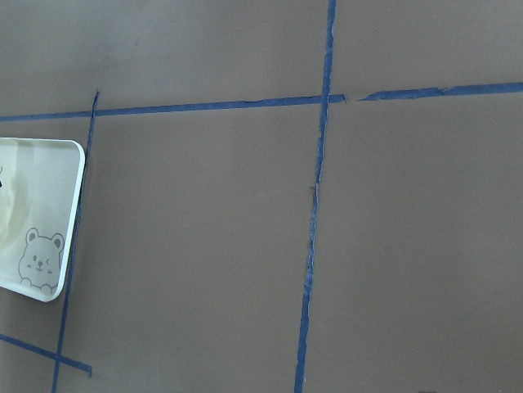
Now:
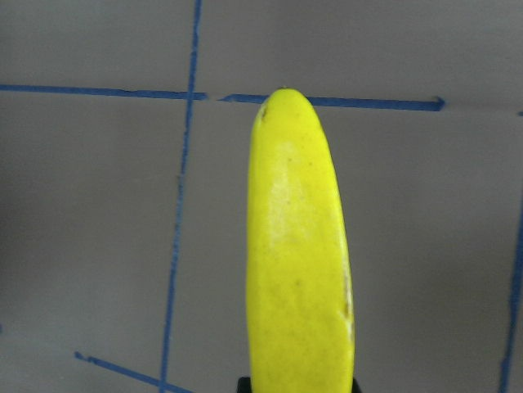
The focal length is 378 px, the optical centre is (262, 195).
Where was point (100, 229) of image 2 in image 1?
[216, 251]
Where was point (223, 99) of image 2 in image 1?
[366, 98]
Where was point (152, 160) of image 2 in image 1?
[279, 171]
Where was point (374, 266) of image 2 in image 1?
out of view
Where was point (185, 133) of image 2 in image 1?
[320, 139]
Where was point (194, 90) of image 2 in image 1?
[329, 92]
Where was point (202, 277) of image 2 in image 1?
[345, 304]
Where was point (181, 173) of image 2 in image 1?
[316, 183]
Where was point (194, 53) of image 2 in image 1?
[328, 55]
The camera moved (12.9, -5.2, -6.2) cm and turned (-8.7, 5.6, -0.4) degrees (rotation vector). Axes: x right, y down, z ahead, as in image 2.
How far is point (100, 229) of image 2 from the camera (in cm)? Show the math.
Match in image 1: (216, 251)
Lens distortion: small
Corrected for the turn = (216, 251) rotated by (8.7, -5.6, 0.4) degrees = (178, 193)
Shift in x = 178 − 100 = 78 px
Pixels from centre = 178 − 262 = -84 px
Depth = (focal length × move right − pixels from centre × move ahead) ÷ shift = (378 × 12.9 − (-84) × (-6.2)) ÷ 78 = (4876.2 − 520.8) ÷ 78 = 4355.4 ÷ 78 = 55.8 cm
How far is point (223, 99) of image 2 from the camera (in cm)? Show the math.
Match in image 1: (366, 98)
Lens distortion: small
Corrected for the turn = (366, 98) rotated by (8.7, -5.6, 0.4) degrees = (332, 37)
Shift in x = 332 − 223 = 109 px
Pixels from centre = 332 − 262 = 70 px
Depth = (focal length × move right − pixels from centre × move ahead) ÷ shift = (378 × 12.9 − 70 × (-6.2)) ÷ 109 = (4876.2 − (-434)) ÷ 109 = 5310.2 ÷ 109 = 48.7 cm
